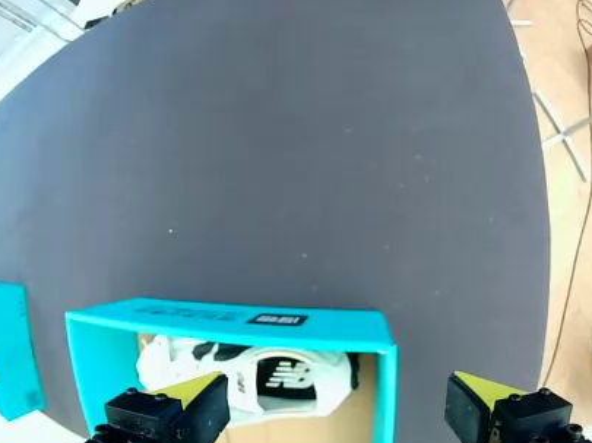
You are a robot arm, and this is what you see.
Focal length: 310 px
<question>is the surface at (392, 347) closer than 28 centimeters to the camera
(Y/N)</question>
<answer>Y</answer>
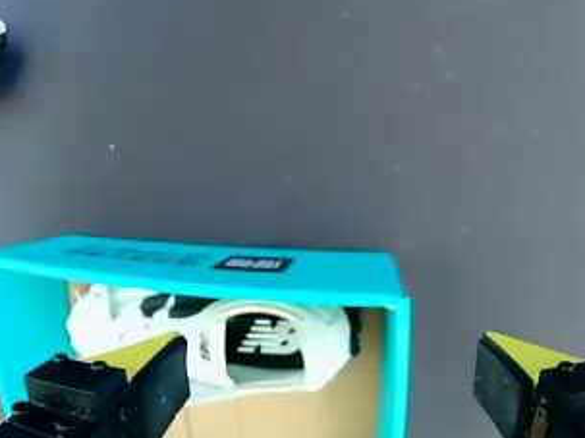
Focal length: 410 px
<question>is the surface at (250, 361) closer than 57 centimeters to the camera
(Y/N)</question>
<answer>Y</answer>
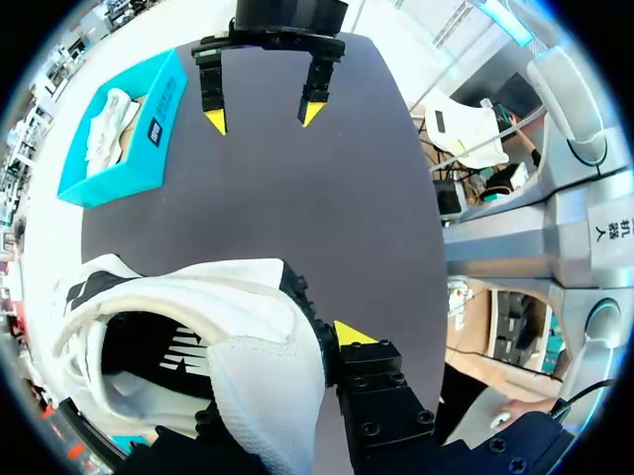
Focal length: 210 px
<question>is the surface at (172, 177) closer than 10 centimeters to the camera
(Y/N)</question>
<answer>N</answer>
